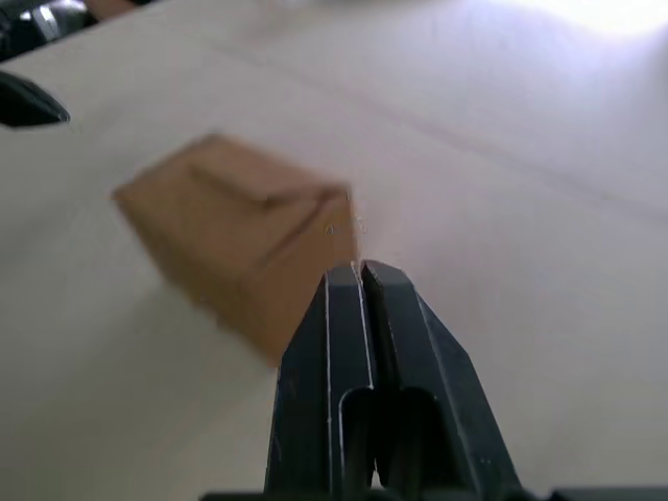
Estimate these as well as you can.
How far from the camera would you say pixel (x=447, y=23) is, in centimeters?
Around 40.4 cm
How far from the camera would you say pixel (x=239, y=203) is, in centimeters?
Around 16.3 cm
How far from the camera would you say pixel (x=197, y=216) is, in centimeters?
Around 16.5 cm
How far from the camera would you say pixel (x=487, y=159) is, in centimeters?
Around 27.3 cm
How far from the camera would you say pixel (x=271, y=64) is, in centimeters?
Around 41.0 cm
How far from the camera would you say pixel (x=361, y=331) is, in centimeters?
Around 6.9 cm
